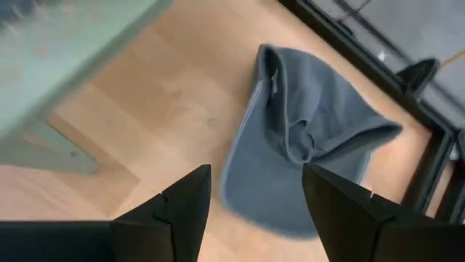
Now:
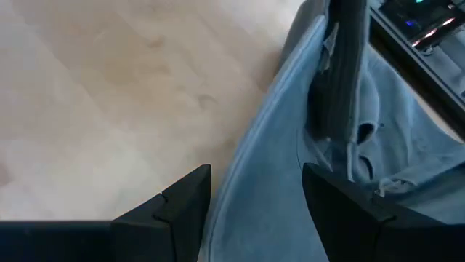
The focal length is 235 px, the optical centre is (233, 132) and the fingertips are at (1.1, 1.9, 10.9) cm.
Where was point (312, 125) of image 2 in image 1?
[272, 124]
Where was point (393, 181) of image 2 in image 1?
[318, 150]
